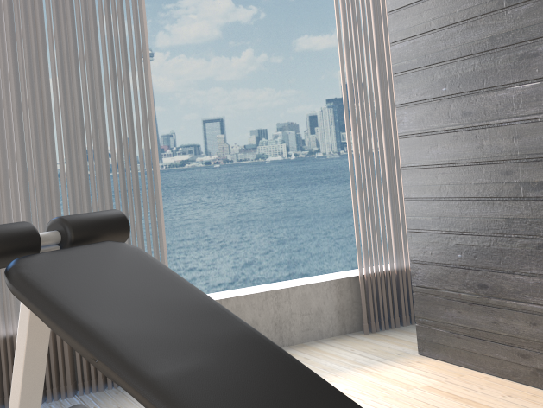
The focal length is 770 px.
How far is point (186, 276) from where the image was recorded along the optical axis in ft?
108

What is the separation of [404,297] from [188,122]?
2927cm

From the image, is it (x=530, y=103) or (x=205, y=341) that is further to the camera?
(x=530, y=103)

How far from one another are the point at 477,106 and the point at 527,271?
1.94 feet

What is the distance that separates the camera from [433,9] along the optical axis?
283cm

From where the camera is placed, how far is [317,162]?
32238mm

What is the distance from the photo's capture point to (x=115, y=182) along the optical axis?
120 inches

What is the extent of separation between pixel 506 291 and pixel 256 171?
29787 millimetres

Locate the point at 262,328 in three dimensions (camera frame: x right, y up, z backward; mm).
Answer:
(-42, -551, -3429)

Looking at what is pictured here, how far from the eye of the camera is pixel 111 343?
1.25 meters

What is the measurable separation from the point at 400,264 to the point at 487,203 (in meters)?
1.05

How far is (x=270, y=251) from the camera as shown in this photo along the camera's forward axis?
32.5 meters

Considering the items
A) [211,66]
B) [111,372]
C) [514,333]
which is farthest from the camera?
[211,66]

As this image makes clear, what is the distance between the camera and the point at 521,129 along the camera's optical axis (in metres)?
2.51

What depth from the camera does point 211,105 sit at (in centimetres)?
3232

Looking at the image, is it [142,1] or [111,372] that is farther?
[142,1]

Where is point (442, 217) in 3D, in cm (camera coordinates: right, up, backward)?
(65, -5, -292)

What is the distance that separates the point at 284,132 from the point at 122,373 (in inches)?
1228

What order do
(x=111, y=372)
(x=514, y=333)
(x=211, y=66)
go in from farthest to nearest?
(x=211, y=66), (x=514, y=333), (x=111, y=372)

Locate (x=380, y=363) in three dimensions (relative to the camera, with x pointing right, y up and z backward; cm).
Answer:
(43, -63, -307)

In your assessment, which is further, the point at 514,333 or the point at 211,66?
the point at 211,66

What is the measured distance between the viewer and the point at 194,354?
131cm

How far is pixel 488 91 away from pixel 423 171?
1.55ft
